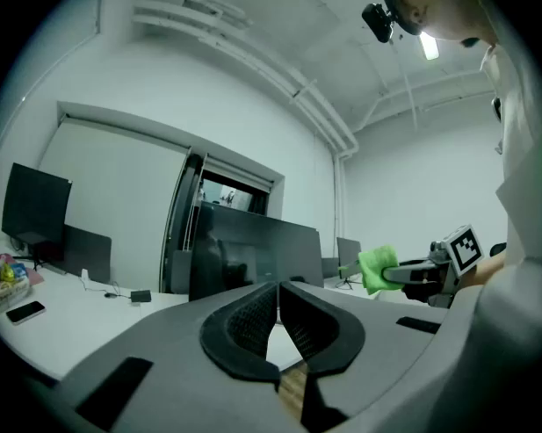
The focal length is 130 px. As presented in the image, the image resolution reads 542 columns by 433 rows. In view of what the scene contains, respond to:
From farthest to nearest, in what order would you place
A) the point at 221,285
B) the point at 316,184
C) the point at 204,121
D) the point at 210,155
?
1. the point at 316,184
2. the point at 210,155
3. the point at 204,121
4. the point at 221,285

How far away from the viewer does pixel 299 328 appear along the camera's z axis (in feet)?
0.262

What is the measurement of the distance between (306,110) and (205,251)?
1.937m

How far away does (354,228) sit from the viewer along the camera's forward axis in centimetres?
187.5

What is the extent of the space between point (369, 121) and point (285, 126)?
5.923ft

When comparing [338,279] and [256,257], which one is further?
[338,279]

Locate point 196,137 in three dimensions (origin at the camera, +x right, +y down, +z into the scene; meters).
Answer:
(-0.538, -0.567, 0.803)

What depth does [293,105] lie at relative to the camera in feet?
4.782

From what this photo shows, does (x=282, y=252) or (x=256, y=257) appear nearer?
(x=256, y=257)

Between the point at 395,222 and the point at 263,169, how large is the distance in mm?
1884

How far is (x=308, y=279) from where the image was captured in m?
0.571

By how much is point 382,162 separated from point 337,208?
1121 mm

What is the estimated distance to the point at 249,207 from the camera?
142.3 cm

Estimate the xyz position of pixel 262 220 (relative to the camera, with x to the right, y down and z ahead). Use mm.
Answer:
(-34, 17, 517)

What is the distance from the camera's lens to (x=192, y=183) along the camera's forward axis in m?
0.994

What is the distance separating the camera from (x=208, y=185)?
1134 millimetres

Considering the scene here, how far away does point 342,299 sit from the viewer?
0.072m

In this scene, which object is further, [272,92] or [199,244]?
[272,92]

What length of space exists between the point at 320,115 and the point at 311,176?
2.834 feet

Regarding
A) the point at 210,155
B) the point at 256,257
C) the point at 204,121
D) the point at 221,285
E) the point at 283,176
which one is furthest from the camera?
the point at 283,176

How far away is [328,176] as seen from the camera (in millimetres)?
1907

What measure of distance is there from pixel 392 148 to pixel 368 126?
2.467 feet

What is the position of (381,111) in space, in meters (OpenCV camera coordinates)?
(1.910, -1.833, 1.517)
